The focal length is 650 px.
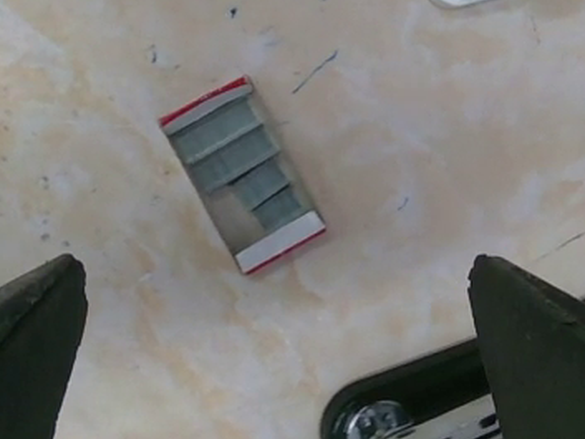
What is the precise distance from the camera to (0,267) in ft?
0.78

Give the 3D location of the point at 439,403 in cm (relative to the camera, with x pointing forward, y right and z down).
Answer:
(28.1, 6.3, 7.8)

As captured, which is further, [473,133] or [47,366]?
[473,133]

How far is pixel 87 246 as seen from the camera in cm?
24.4

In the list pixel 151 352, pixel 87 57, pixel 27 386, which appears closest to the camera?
pixel 27 386

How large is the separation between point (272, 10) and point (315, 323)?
0.416 feet

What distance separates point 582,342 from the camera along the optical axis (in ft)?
0.32

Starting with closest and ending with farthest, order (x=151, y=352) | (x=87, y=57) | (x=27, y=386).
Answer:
(x=27, y=386)
(x=87, y=57)
(x=151, y=352)

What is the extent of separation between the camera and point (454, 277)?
0.928 feet

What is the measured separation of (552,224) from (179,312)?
168 mm

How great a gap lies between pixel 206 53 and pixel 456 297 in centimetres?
14.8

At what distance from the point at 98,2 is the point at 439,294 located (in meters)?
0.18

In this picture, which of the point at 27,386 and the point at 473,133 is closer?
the point at 27,386

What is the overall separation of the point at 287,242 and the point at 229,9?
91 mm

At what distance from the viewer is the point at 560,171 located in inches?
11.31

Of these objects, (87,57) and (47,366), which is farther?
(87,57)

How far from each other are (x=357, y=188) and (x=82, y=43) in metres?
0.12

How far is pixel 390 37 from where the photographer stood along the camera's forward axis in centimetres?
25.8

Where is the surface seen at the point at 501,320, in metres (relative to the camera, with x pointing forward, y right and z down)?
(0.132, 0.042, 0.020)

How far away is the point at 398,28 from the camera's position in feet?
0.85

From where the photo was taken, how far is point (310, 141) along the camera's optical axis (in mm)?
258

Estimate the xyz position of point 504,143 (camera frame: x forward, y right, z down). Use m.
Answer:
(0.278, 0.092, -0.033)

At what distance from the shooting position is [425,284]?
28.0cm
